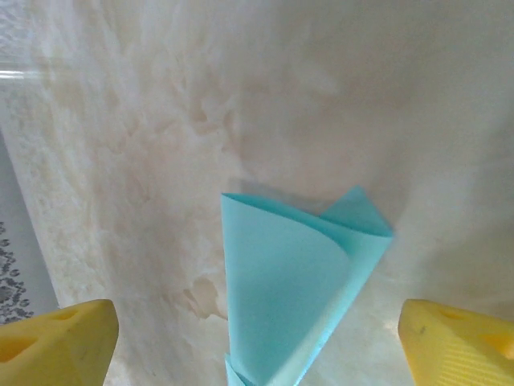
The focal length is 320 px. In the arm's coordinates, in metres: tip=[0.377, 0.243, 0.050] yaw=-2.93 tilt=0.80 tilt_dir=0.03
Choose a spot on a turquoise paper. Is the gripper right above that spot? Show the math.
Turquoise paper: at (299, 265)
Where the gripper would land: (325, 271)
Error right in the picture: about -0.012 m
Error up in the picture: about -0.003 m
Picture right, in the arm's axes = (cos(yaw), sin(yaw)) = (cos(-2.93), sin(-2.93)) = (-0.978, -0.210)
Picture up, in the arm's axes = (-sin(yaw), cos(yaw)) = (0.210, -0.978)
Move = error right * picture right + error up * picture up = -0.012 * (-0.978, -0.210) + (-0.003) * (0.210, -0.978) = (0.011, 0.005) m
New position = tip + move = (0.377, 0.243) + (0.011, 0.005) = (0.388, 0.248) m
Length of the move = sqrt(0.011^2 + 0.005^2) = 0.012 m
Lined up (within 0.02 m)? 0.012 < 0.02, so yes
